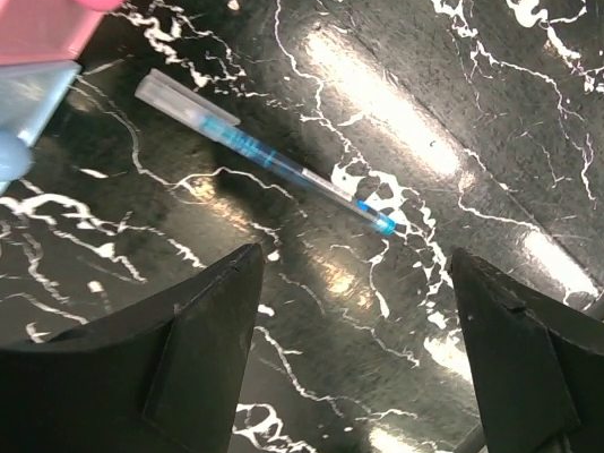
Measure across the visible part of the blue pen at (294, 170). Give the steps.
Physical size ≈ 14.2 cm
Edges: (143, 81), (394, 229)
Size in the image = sqrt((394 - 143)^2 + (229 - 81)^2) = 291 px
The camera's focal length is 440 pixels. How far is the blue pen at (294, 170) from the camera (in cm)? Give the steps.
Depth = focal length * physical size / size in the image = 440 * 14.2 / 291 = 21.5 cm
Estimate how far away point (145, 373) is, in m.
0.07
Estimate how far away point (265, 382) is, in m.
0.26
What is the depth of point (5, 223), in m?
0.20
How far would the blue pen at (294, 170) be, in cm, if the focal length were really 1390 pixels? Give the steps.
Depth = focal length * physical size / size in the image = 1390 * 14.2 / 291 = 67.8 cm
